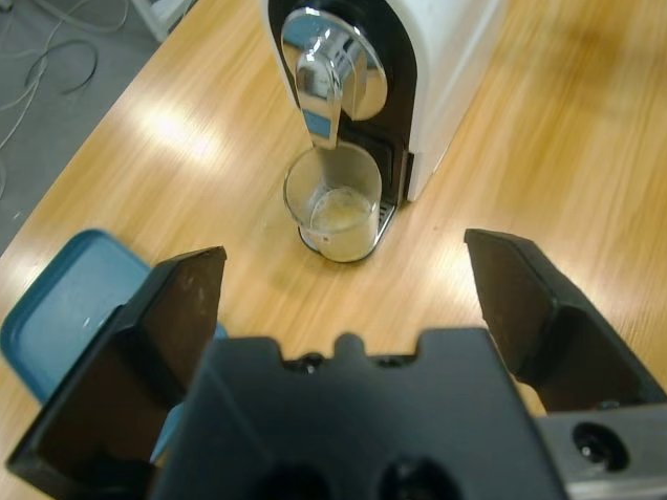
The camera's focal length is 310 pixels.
1. Say which is more distant from the camera: the spot at pixel (229, 316) or the spot at pixel (79, 211).
spot at pixel (79, 211)
2. Say which is more distant from the camera: the spot at pixel (451, 215) or the spot at pixel (39, 191).
spot at pixel (39, 191)
3. Say which is more distant from the camera: the spot at pixel (133, 377) or the spot at pixel (438, 169).
spot at pixel (438, 169)
4. How far are the spot at pixel (451, 215) and the spot at pixel (133, 377) from each other (inches)?
12
5. What distance is the spot at pixel (624, 306) from the camera at (inches)?
11
